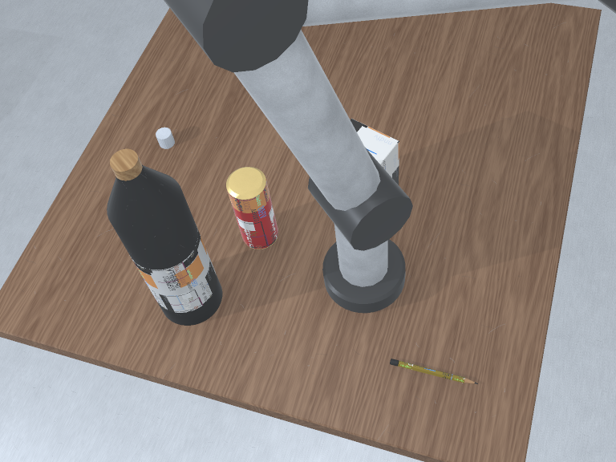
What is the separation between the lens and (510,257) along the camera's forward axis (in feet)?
3.325

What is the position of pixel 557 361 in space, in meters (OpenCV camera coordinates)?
(0.530, 0.277, 1.557)

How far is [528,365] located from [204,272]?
1.402ft

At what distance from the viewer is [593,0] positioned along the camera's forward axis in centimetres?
212.7

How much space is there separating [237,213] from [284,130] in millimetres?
342

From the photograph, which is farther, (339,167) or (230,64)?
(339,167)

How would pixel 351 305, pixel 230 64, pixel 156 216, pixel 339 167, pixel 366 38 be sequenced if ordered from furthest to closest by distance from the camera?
pixel 366 38, pixel 351 305, pixel 156 216, pixel 339 167, pixel 230 64

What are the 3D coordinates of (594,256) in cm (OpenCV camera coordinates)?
(65.8, 5.8, 168.2)

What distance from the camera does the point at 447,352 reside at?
948mm

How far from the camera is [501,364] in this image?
3.058 ft

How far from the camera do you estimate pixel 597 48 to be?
2.025 meters

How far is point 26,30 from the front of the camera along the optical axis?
90.27 inches

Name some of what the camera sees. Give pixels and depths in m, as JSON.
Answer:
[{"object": "can", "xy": [253, 207], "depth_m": 0.966}, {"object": "pencil", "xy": [431, 371], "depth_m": 0.928}, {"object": "cap", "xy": [165, 138], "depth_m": 1.158}, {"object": "bottle", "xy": [163, 240], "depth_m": 0.826}]

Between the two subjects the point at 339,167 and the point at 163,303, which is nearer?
the point at 339,167

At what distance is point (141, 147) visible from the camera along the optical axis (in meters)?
1.185

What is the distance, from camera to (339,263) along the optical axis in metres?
0.969

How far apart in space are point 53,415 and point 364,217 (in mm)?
1093

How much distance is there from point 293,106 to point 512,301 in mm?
496
